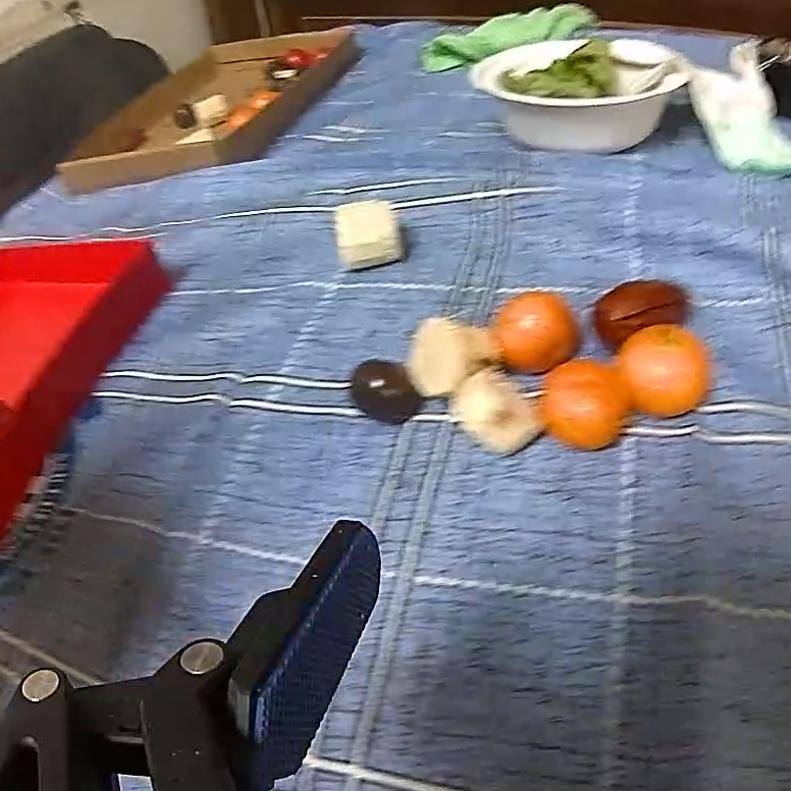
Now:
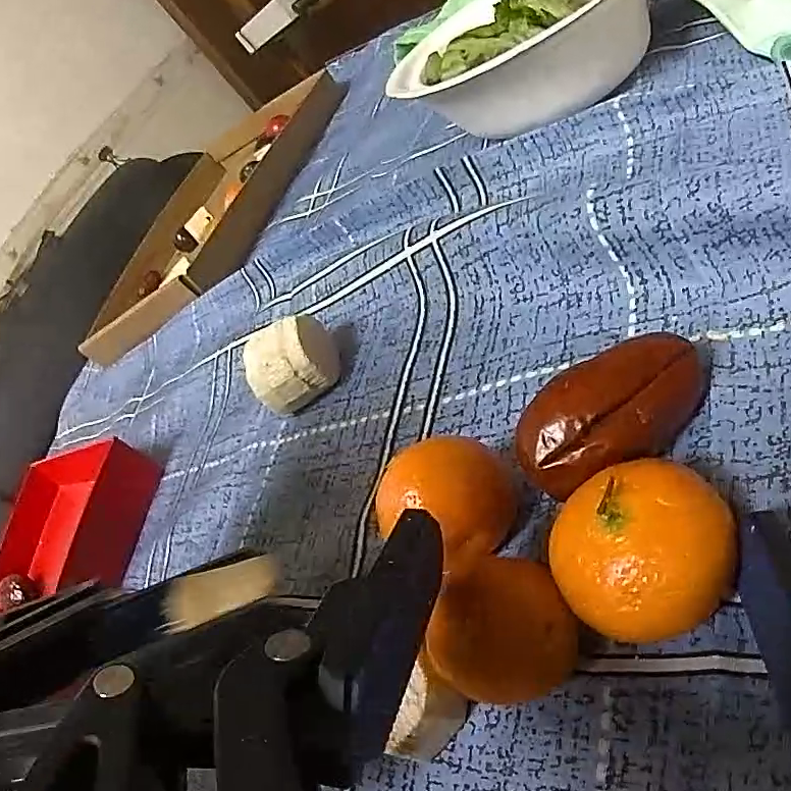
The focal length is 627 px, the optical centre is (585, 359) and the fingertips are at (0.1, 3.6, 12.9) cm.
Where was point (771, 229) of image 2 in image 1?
[732, 254]
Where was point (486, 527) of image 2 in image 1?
[566, 347]
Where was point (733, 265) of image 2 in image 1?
[706, 267]
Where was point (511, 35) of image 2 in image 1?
[572, 85]
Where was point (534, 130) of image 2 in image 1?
[565, 153]
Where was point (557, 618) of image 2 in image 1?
[622, 387]
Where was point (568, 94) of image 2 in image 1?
[598, 140]
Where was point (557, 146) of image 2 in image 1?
[585, 169]
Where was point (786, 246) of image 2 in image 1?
[738, 265]
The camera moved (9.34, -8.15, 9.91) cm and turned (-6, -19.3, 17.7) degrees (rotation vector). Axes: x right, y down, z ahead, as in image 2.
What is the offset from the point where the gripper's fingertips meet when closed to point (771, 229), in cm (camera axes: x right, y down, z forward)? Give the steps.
Same point in image 1: (732, 254)
Lens distortion: small
With the camera's turn undone = (732, 254) rotated by (6, 19.3, -17.7) degrees = (929, 82)
Disparity in x = 929 - 771 = 158 px
Pixels from centre = 929 - 585 = 344 px
Depth = (focal length × move right - pixels from centre × move ahead) / disparity = (627 × 9.34 - 344 × 9.91) / 158 = (5856.18 - 3409.04) / 158 = 2447.14 / 158 = 15.5 cm
Right of the camera ≈ 4.8 cm
Down from the camera ≈ -3.4 cm
Offset = (right, down, depth) - fingertips = (4.8, -3.4, 15.5) - (0.1, 3.6, 12.9) = (4.7, -7.0, 2.6) cm
Would the fingertips close on that exact spot? no
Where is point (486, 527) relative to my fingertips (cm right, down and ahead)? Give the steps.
Same point in image 1: (566, 347)
Lens distortion: small
With the camera's turn undone = (566, 347) rotated by (6, 19.3, -17.7) degrees = (767, 252)
Disparity in x = 767 - 486 = 281 px
Pixels from centre = 767 - 585 = 182 px
Depth = (focal length × move right - pixels from centre × move ahead) / disparity = (627 × 9.34 - 182 × 9.91) / 281 = (5856.18 - 1803.62) / 281 = 4052.56 / 281 = 14.4 cm
Right of the camera = (x - centre x) × depth / focal length = (486 - 585) × 14.4 / 627 = -2.3 cm
Down from the camera = (y - centre y) × depth / focal length = (527 - 359) × 14.4 / 627 = 3.9 cm
Offset = (right, down, depth) - fingertips = (-2.3, 3.9, 14.4) - (0.1, 3.6, 12.9) = (-2.4, 0.3, 1.5) cm
Would the fingertips close on that exact spot? maybe
